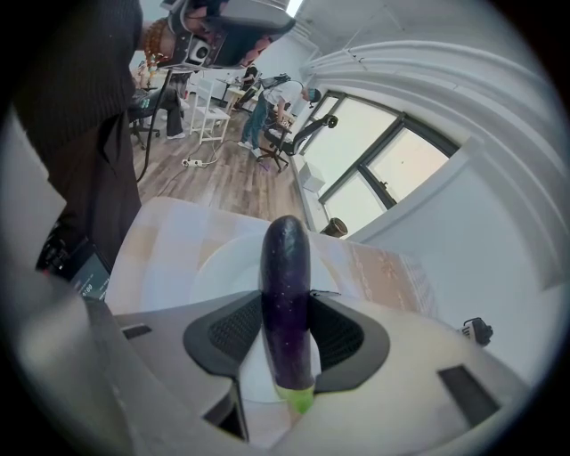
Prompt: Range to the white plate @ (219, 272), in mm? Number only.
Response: 107

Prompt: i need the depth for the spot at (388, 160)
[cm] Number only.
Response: 128.0

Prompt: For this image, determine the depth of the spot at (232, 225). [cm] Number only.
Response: 14.9

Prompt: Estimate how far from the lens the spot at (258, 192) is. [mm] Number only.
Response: 1633

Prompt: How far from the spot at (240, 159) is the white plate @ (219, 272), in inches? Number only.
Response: 81.0

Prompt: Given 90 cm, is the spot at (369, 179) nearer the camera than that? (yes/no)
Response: no

